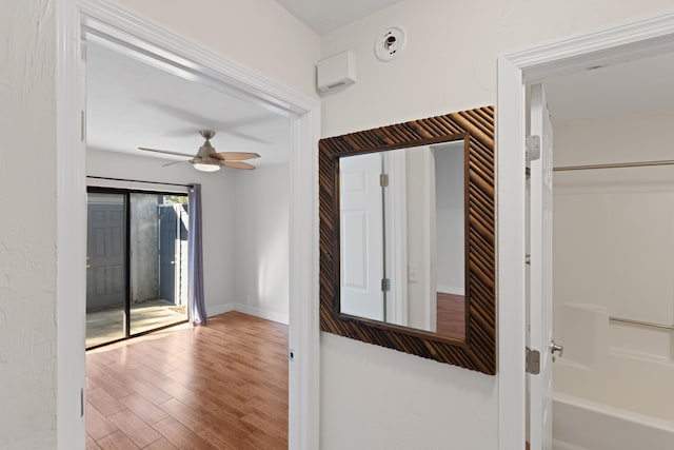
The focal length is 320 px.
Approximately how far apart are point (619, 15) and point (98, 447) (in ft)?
11.5

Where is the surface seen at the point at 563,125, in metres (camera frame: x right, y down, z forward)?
(1.93, -0.84, 2.69)

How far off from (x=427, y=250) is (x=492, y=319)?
1.14 feet

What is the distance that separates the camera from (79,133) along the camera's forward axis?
2.63 feet

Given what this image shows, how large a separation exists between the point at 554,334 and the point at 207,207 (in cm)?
483

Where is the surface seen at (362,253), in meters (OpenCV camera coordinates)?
(0.12, 0.13, 1.44)

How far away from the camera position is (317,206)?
1.53 metres

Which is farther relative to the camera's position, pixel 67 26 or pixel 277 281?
pixel 277 281

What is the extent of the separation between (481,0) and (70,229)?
4.78 ft

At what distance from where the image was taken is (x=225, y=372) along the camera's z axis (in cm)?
331

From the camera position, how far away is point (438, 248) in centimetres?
127

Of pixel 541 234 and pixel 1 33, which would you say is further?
pixel 541 234

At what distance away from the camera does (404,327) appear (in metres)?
1.30

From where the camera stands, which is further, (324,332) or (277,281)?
(277,281)

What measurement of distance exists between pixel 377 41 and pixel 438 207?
0.76 metres

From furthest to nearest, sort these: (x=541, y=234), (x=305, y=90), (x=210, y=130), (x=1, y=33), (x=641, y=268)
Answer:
(x=210, y=130), (x=641, y=268), (x=305, y=90), (x=541, y=234), (x=1, y=33)

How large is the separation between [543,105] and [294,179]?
1.08 meters

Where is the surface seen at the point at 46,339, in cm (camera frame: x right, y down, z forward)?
(-66, 26, 72)

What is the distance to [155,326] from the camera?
460 centimetres

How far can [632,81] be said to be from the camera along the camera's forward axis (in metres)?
1.88

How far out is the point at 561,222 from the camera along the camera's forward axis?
8.96 feet

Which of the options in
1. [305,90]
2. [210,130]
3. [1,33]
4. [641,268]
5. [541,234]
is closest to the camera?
[1,33]

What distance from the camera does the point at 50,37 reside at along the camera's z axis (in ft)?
2.39
